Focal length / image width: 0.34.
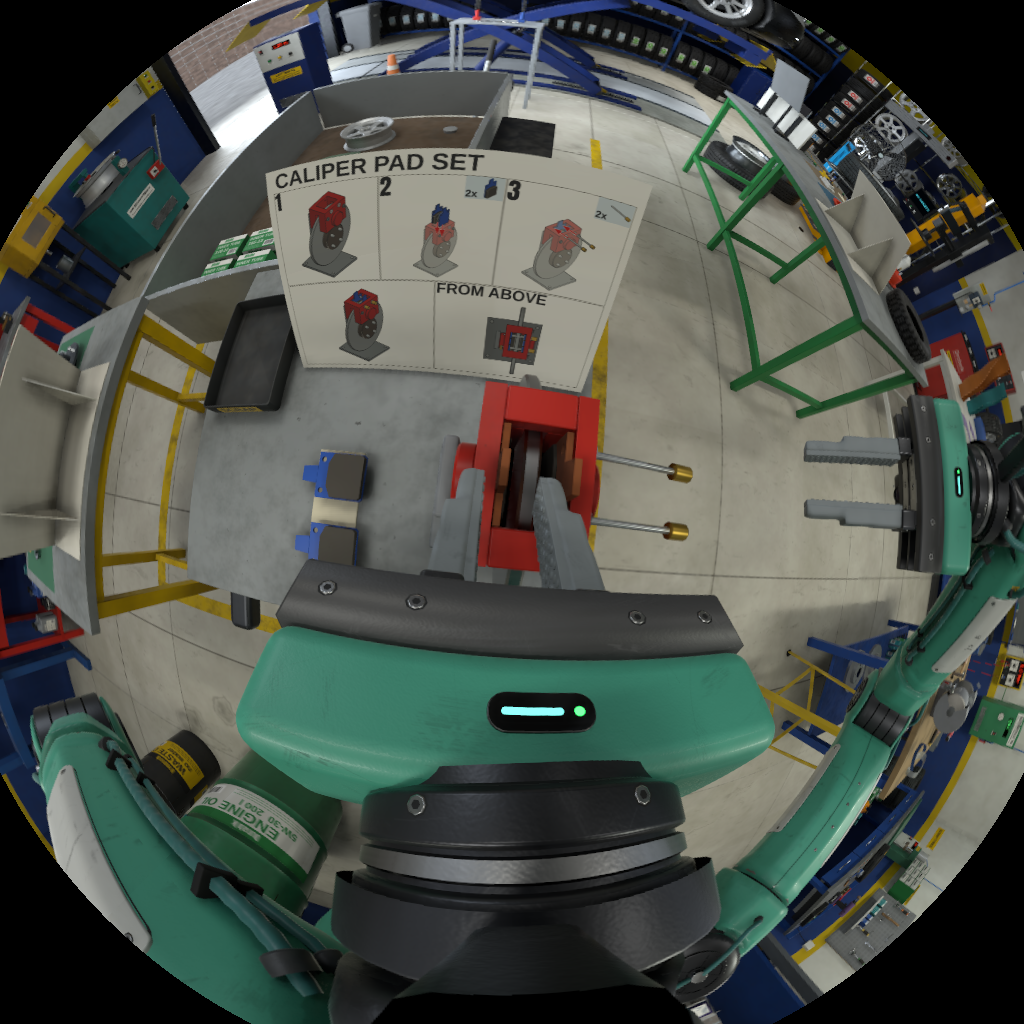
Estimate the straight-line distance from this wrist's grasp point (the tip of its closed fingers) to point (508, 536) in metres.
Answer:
0.040

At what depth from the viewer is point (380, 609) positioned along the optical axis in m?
0.067

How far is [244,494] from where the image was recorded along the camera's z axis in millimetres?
419

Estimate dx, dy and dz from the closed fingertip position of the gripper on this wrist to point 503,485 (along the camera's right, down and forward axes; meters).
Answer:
(-0.003, -0.004, 0.013)

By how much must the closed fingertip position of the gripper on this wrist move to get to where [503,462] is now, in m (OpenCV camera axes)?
(-0.003, -0.016, 0.013)

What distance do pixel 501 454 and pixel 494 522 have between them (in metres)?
0.040

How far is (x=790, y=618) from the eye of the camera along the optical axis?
4.400 feet

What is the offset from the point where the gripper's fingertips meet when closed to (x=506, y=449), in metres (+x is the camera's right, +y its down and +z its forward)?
(-0.002, -0.023, 0.014)

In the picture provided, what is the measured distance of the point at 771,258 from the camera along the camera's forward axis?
123.3cm

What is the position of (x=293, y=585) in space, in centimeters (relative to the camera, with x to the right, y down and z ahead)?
(-4.9, 1.7, 6.6)

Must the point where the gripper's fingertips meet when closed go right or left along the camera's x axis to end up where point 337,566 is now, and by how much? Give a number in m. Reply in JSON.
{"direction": "left", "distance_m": 0.040}

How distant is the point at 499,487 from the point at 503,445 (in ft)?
0.106

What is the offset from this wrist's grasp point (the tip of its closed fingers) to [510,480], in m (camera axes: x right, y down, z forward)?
(0.000, -0.015, 0.108)

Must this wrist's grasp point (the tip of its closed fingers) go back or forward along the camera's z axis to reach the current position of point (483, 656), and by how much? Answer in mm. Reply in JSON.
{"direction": "back", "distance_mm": 101}

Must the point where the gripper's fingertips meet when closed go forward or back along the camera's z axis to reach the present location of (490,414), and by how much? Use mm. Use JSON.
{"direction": "forward", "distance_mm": 34}

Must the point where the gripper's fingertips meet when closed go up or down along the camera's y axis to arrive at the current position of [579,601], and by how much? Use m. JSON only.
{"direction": "down", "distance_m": 0.031}

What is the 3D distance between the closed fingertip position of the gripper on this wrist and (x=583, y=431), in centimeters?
7.1

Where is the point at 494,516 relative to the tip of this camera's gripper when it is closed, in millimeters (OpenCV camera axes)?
(-9, 12, 35)

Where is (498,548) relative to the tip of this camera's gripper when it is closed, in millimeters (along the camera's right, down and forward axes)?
(-6, 31, 32)
